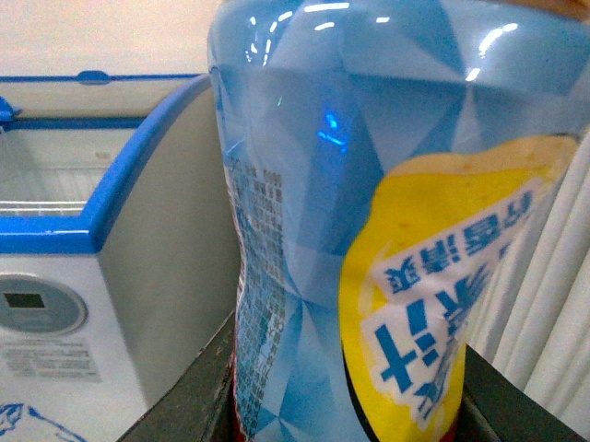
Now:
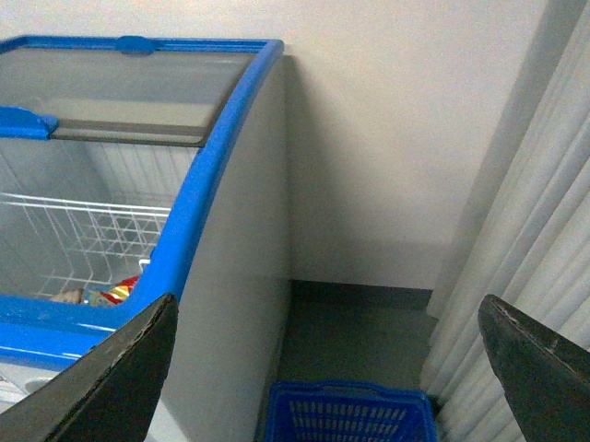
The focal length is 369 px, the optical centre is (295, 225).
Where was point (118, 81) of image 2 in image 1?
[78, 94]
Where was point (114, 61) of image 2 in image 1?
[75, 86]
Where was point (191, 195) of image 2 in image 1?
[138, 134]
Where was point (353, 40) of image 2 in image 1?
hidden
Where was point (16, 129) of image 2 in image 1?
out of view
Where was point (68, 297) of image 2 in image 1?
hidden
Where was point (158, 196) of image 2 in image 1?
hidden
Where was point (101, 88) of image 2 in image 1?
[62, 97]
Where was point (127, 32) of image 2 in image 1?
[87, 70]
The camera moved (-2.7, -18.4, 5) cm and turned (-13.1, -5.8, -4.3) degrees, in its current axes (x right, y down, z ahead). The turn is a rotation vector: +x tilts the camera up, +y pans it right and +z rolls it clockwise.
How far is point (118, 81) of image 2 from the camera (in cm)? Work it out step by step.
In image 1: (78, 94)
Lens distortion: small
With the camera's turn undone = (78, 94) rotated by (13.1, 5.8, 4.3) degrees = (118, -17)
Disparity in y = -17 − 81 = -98 px
Pixels from centre = -17 − 225 = -242 px
Depth = (focal length × move down − pixels from centre × move ahead) ÷ disparity = (369 × (-18.4) − (-242) × 5) ÷ (-98) = (-6789.6 − (-1210)) ÷ (-98) = -5579.6 ÷ (-98) = 56.9 cm
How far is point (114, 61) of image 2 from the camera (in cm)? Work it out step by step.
In image 1: (75, 86)
Lens distortion: small
With the camera's turn undone = (75, 86) rotated by (13.1, 5.8, 4.3) degrees = (114, -27)
Disparity in y = -27 − 61 = -88 px
Pixels from centre = -27 − 225 = -252 px
Depth = (focal length × move down − pixels from centre × move ahead) ÷ disparity = (369 × (-18.4) − (-252) × 5) ÷ (-88) = (-6789.6 − (-1260)) ÷ (-88) = -5529.6 ÷ (-88) = 62.8 cm
